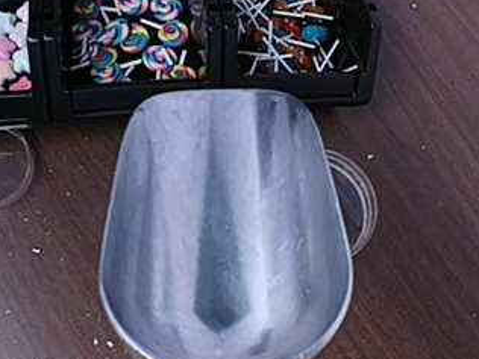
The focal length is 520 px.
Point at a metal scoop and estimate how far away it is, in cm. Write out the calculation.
Pixel: (225, 271)
Endpoints: (100, 284), (350, 284)
Span in pixels = 350 - 100 = 250 px
Actual span: about 5.6 cm
Distance = focal length * actual span / span in pixels = 520 * 5.6 / 250 = 11.6 cm
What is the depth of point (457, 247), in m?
0.385
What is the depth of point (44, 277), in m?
0.332
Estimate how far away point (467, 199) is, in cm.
40.5
